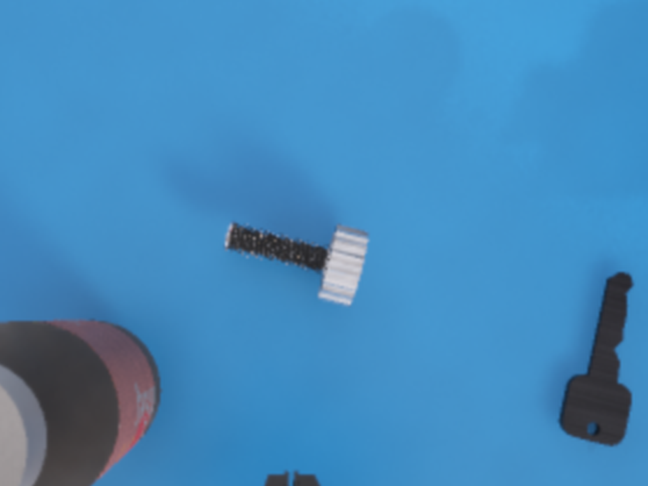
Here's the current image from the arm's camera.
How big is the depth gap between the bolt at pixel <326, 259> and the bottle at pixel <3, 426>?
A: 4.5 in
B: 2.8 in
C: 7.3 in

A

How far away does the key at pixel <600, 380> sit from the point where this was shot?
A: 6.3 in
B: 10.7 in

B

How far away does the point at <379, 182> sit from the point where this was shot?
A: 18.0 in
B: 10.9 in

B

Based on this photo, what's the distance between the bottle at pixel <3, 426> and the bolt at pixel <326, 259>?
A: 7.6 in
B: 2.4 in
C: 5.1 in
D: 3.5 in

C

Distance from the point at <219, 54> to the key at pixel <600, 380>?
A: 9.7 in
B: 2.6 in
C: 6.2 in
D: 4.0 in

C

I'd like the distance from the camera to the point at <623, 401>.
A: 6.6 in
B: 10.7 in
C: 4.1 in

B

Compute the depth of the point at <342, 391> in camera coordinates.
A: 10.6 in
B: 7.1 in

A

